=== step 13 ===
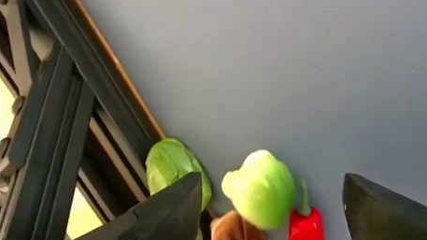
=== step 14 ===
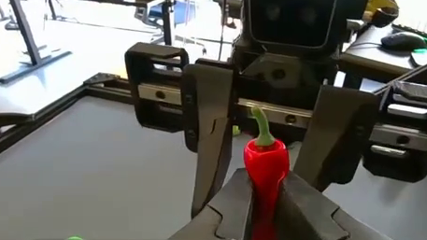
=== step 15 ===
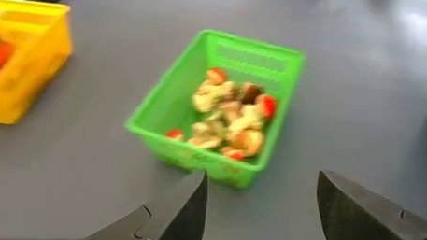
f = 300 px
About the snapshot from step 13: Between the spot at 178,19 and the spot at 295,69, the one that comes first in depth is the spot at 295,69.
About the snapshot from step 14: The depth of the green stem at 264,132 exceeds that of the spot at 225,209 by 25 millimetres.
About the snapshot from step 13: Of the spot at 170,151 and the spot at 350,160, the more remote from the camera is the spot at 170,151.
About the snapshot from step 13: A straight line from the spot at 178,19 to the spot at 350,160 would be 103 millimetres long.
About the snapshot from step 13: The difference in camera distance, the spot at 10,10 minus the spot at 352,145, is 32 millimetres.
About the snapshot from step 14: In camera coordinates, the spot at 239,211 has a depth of 72 millimetres.
